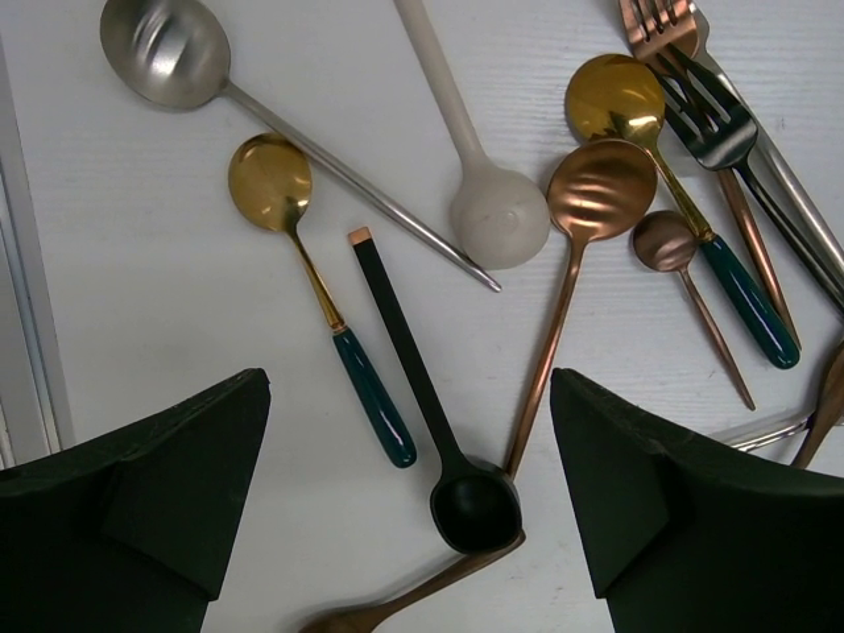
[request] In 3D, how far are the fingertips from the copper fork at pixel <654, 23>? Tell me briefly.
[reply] Estimated at 0.200 meters.
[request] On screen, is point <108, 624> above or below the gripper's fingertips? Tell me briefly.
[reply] Point <108, 624> appears below the gripper's fingertips in the frame.
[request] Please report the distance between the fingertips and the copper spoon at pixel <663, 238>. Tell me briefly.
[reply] Approximately 0.169 meters.
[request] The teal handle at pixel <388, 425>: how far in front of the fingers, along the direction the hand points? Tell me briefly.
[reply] About 0.047 meters, forward only.
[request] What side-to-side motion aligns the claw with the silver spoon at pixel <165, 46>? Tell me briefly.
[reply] It comes to 0.104 meters left.
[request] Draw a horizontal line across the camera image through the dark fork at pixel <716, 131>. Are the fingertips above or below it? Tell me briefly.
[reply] The fingertips appear below the dark fork at pixel <716, 131> in the camera image.
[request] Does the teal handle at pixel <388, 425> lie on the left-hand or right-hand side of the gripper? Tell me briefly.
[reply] I'm going with left.
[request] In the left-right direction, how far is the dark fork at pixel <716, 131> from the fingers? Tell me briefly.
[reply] Approximately 0.136 meters right.
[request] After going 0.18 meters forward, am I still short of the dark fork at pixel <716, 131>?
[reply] no
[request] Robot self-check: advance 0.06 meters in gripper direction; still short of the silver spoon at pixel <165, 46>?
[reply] yes
